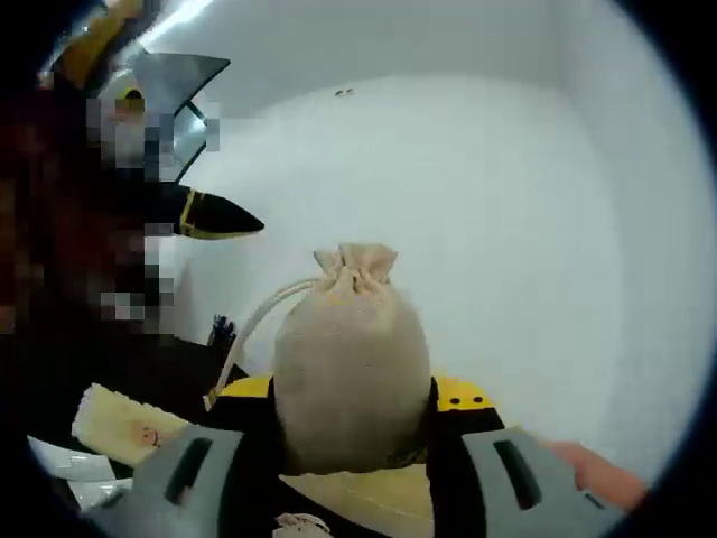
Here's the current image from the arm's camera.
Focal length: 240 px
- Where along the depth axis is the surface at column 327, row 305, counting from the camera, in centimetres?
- Maybe 9.2 cm.
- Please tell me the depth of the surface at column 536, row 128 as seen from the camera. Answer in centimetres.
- It's roughly 64.4 cm from the lens.
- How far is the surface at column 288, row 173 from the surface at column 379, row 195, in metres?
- Somewhere around 0.490 m.
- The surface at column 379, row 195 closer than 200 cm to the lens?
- Yes
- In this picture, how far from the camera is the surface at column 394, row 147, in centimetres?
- Somewhere near 82.1 cm.
